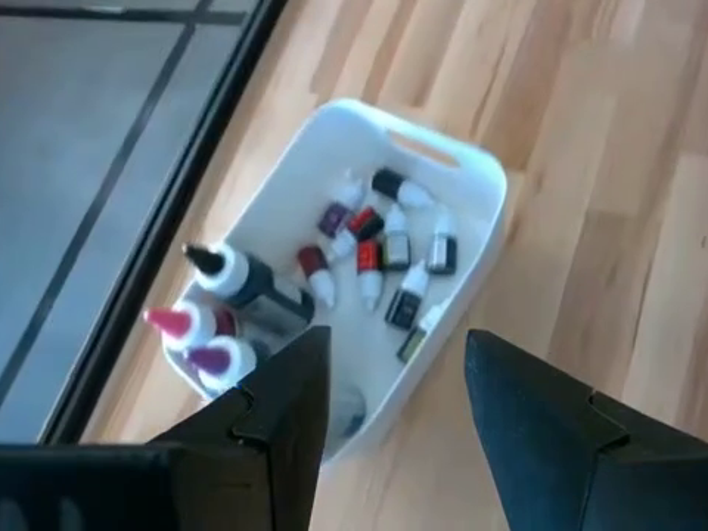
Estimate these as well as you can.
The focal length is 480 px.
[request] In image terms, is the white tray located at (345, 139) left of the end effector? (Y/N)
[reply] Y
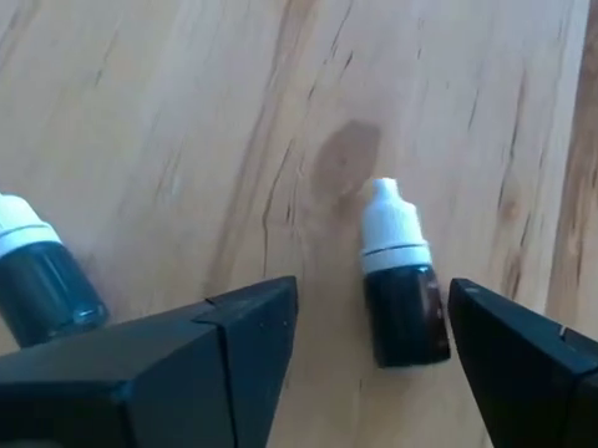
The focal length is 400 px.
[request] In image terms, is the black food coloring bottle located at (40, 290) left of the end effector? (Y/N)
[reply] Y
